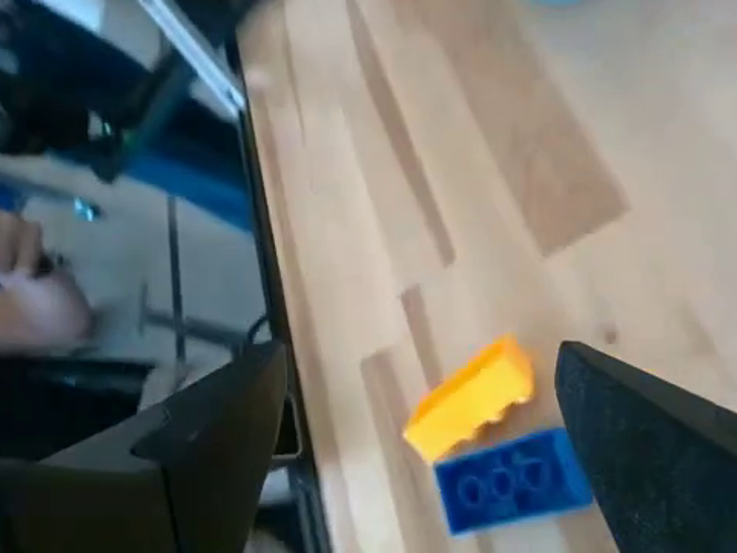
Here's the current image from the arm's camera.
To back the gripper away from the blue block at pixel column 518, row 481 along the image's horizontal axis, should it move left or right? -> Left
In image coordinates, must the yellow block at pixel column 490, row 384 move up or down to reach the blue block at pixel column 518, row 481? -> Down
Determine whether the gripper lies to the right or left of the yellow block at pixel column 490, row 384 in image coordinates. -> Left
